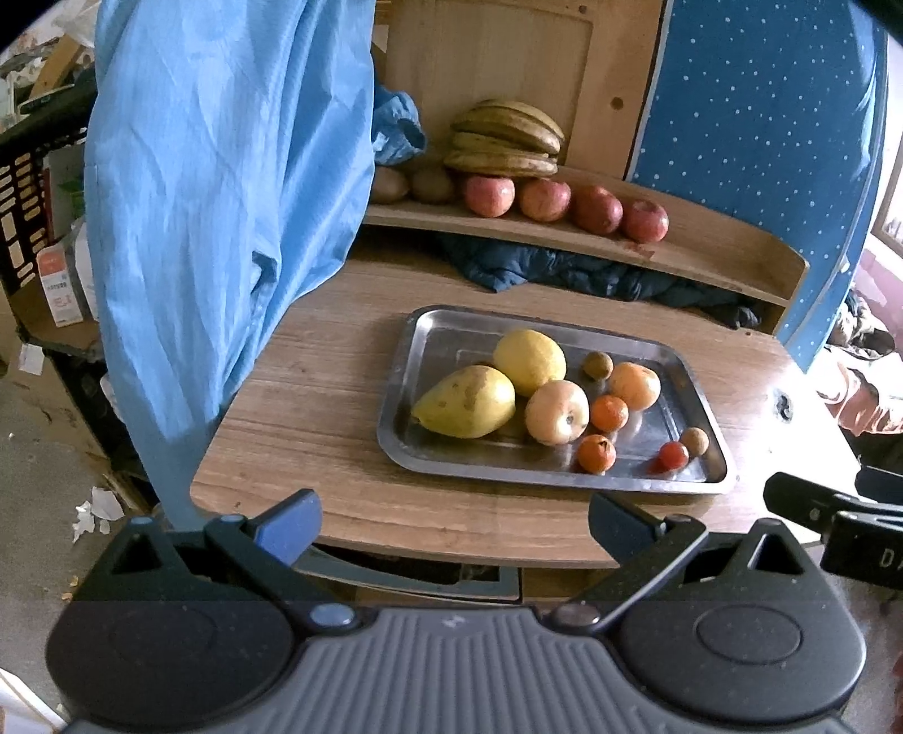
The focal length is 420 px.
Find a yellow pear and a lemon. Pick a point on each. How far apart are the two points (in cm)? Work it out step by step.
Yellow pear: at (465, 402), depth: about 28.8 cm
Lemon: at (530, 363), depth: about 32.8 cm
Offset in the image plane: about 6.0 cm
Depth offset = 32.8 - 28.8 = 4.0 cm
Distance = sqrt(offset in the image plane^2 + depth offset^2) = sqrt(6.0^2 + 4.0^2) = 7.2 cm
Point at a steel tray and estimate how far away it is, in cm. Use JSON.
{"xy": [429, 332], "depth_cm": 41.0}
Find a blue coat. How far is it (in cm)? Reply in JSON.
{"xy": [226, 198], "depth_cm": 25.2}
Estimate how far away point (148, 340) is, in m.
0.264
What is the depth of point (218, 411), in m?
0.306
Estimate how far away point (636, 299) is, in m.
0.525
